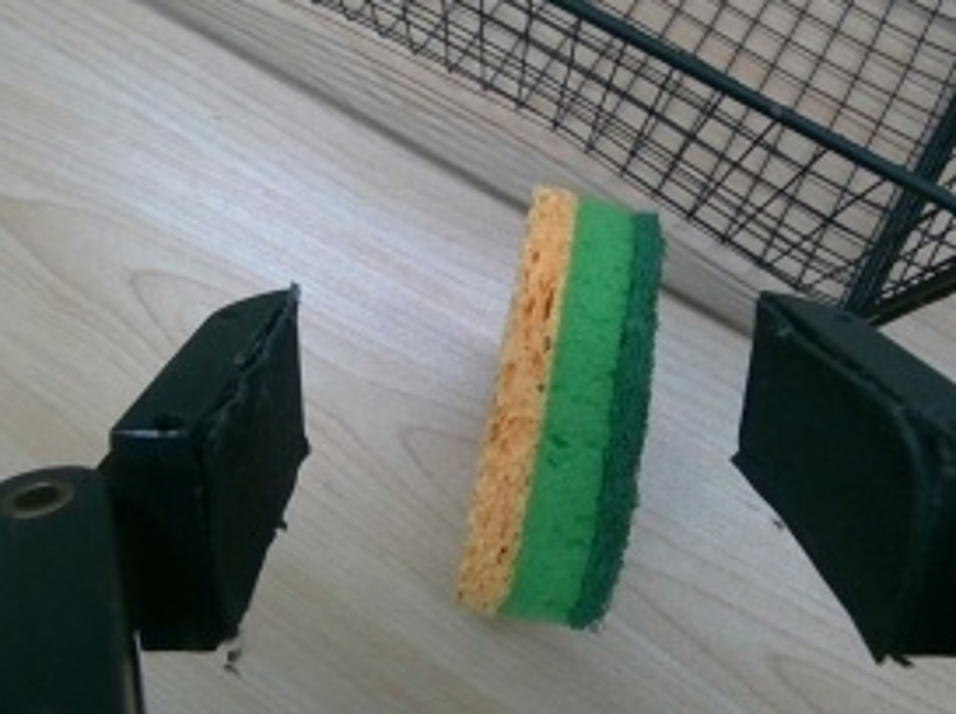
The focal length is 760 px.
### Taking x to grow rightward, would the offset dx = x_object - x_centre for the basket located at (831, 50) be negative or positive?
Positive.

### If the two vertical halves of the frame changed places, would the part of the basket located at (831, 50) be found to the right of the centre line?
No.

